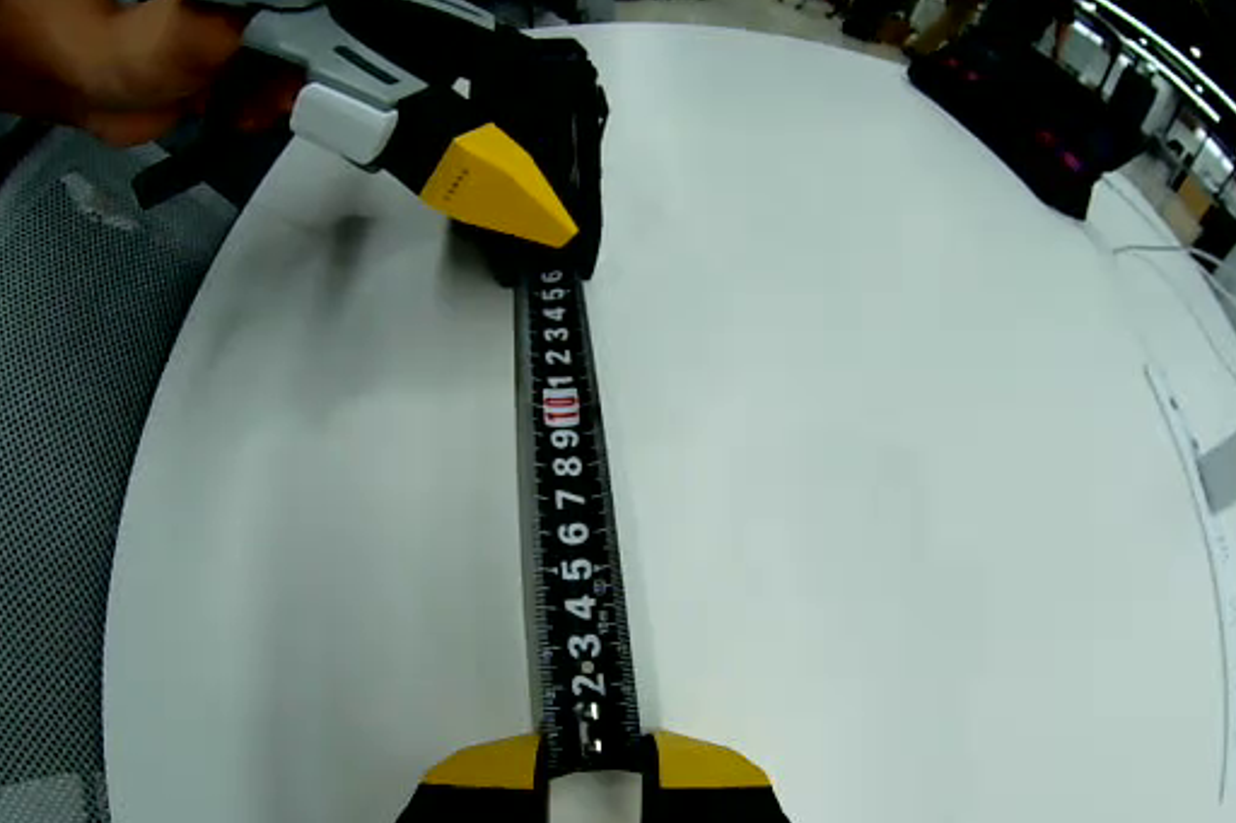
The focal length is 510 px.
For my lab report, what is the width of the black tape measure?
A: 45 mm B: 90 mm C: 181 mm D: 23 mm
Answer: D: 23 mm
